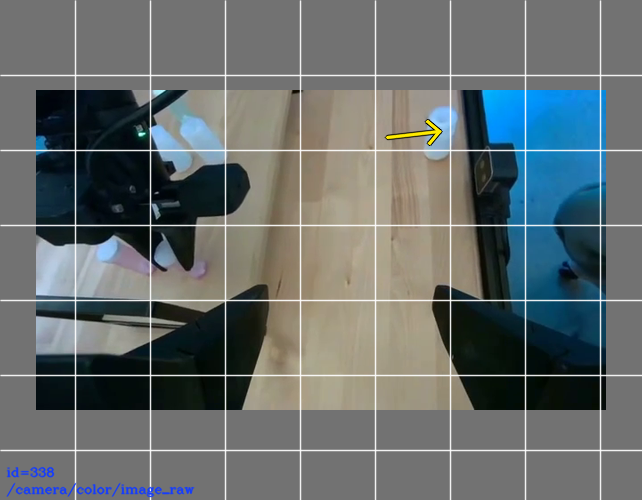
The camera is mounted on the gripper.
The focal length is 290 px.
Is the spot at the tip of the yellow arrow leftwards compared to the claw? No.
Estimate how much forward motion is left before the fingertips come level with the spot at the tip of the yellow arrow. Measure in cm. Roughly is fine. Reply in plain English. About 27 centimeters, forward only.
